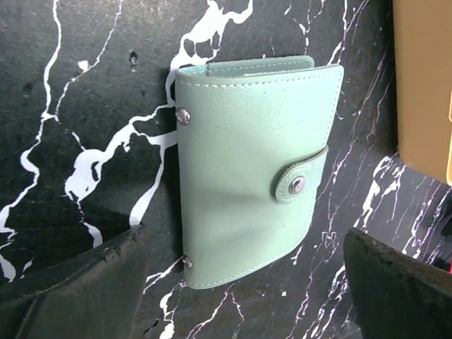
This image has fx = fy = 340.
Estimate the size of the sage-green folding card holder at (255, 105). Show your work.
Physical span ≈ 10.4 cm
Edge pixels: (258, 59), (268, 263)
Span in pixels = √((268 − 258)² + (263 − 59)²) = 204 px
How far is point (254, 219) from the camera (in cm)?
16.3
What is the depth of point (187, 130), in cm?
12.8
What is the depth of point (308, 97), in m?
0.144
